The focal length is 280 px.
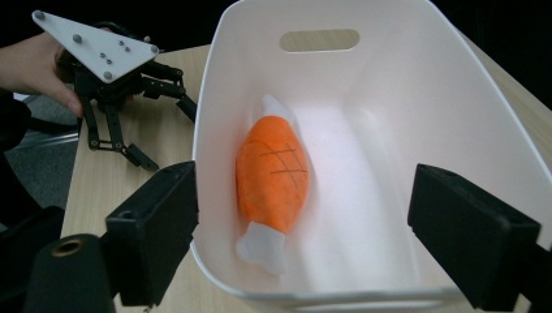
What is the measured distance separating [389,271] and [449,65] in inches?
7.33

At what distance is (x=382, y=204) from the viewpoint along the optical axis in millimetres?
296

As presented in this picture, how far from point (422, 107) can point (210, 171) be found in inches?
8.25

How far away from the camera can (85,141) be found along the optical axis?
0.364 m

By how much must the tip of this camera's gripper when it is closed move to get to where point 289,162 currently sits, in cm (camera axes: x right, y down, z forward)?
(0.4, -0.1, 15.5)

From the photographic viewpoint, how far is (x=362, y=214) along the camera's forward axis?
0.291 meters

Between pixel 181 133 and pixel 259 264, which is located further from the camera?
pixel 181 133

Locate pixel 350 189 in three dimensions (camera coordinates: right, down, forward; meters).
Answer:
(0.082, 0.036, 0.308)

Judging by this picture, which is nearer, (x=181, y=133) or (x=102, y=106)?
(x=102, y=106)

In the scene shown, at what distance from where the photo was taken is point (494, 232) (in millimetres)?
66

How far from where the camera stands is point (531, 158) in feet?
0.531

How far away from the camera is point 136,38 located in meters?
0.274

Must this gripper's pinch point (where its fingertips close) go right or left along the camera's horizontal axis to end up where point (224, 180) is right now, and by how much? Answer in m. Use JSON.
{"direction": "left", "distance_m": 0.050}

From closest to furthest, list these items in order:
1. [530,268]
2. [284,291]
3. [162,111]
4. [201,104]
1. [530,268]
2. [201,104]
3. [284,291]
4. [162,111]

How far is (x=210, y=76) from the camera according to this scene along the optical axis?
22.2cm

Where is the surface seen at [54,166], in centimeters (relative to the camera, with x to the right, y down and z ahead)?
(-90.8, 4.1, 115.1)

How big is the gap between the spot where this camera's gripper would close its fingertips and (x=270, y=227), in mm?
136

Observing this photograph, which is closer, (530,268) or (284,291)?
(530,268)

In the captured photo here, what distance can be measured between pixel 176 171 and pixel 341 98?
0.305 metres

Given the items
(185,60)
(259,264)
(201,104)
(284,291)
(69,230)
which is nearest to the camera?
(201,104)

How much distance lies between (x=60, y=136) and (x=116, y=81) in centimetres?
117.2

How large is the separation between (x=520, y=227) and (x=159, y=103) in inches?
16.20

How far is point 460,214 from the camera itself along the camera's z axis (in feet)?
0.252

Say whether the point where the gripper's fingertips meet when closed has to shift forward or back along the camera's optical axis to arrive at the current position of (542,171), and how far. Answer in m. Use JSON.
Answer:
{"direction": "forward", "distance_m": 0.043}

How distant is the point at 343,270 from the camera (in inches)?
10.29

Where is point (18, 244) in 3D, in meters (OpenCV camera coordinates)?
(-0.331, 0.114, 0.363)

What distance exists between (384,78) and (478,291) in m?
0.285
